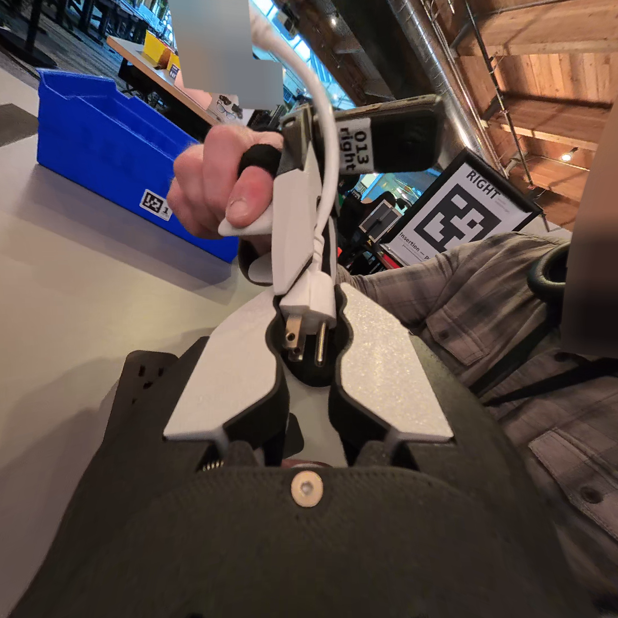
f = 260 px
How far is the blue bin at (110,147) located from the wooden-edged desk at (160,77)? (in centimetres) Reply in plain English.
Somewhere around 136.4 centimetres.
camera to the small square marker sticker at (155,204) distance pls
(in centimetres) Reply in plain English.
Roughly 37.6 centimetres.
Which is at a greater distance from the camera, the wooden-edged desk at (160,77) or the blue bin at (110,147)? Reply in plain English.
The wooden-edged desk.
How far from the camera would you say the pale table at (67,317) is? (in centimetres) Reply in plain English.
It's roughly 21.6 centimetres from the lens.
